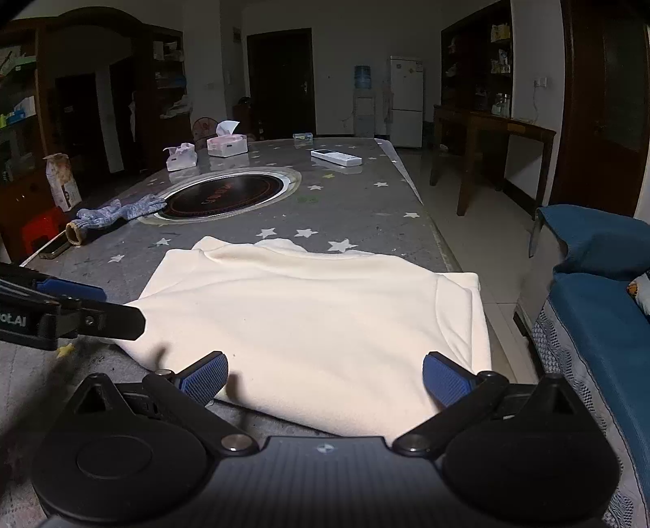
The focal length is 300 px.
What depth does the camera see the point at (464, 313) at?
197 mm
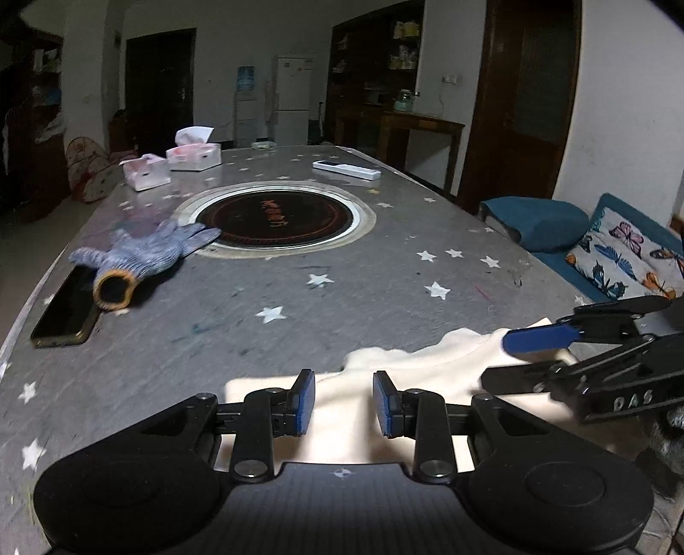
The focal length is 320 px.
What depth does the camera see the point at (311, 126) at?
4259 mm
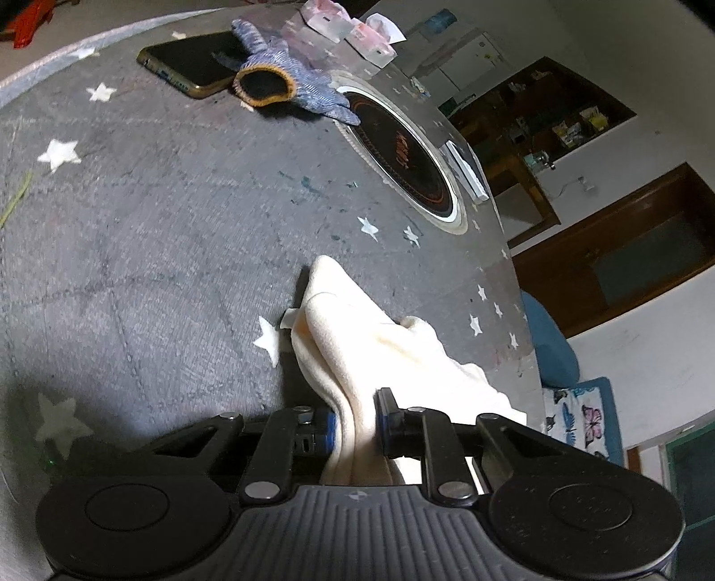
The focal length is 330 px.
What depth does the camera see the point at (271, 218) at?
196 mm
